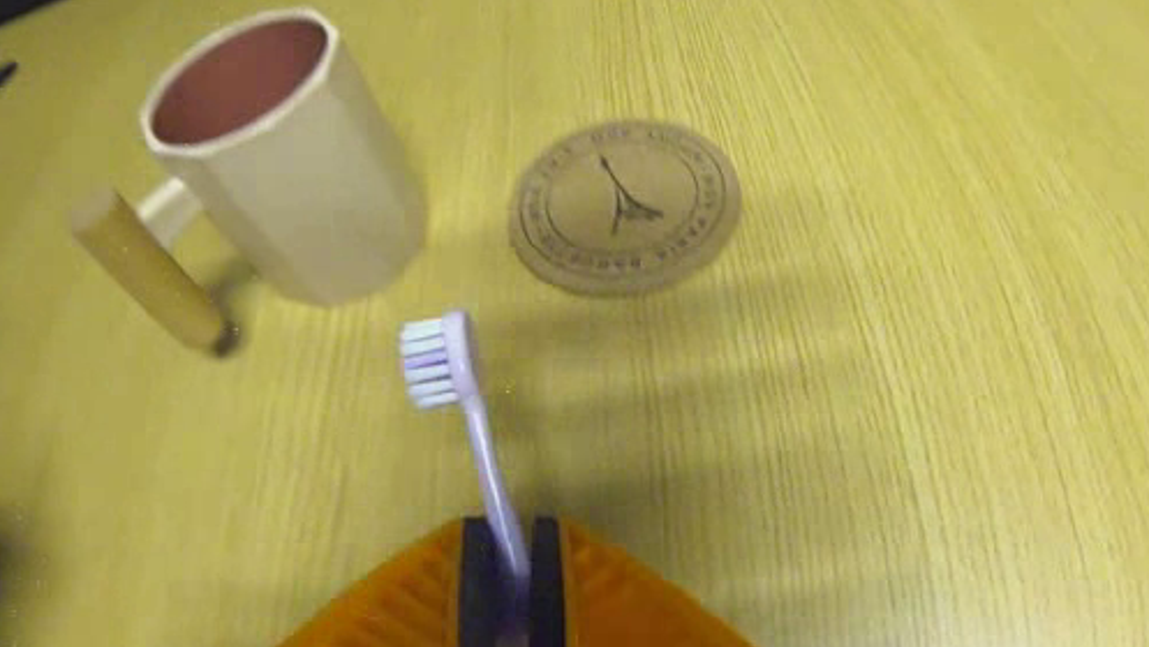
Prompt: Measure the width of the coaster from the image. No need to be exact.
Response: 9 cm

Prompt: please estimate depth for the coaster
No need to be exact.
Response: 28 cm

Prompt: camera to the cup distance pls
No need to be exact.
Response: 21 cm

